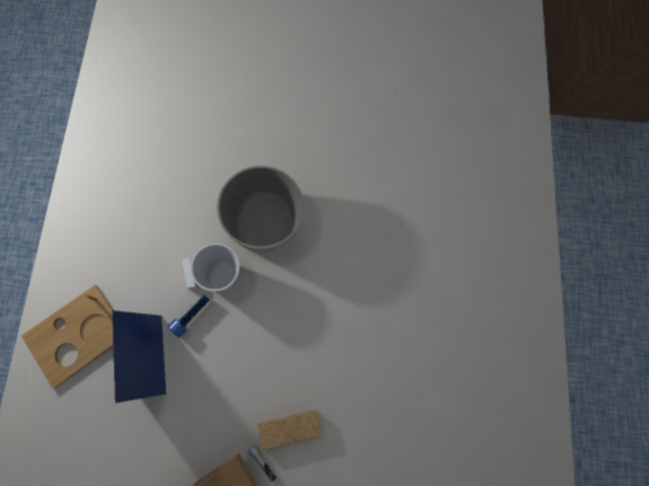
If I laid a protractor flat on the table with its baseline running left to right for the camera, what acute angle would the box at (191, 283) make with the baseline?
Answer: 75°
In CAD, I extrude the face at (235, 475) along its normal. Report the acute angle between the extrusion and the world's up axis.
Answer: 14°
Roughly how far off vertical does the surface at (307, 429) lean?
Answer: 90°
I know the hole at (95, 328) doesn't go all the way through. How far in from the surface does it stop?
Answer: 5 mm
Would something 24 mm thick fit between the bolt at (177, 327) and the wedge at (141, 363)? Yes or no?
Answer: no
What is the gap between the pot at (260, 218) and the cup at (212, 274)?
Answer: 14 mm
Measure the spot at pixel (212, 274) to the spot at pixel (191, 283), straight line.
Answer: 44 mm
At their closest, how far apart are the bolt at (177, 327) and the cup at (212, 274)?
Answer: 13 mm
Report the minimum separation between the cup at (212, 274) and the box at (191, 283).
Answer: 13 mm
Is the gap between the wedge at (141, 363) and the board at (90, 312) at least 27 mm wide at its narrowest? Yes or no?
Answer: no
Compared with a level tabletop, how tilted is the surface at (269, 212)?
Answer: 0°
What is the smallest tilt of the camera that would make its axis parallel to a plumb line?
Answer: 15°
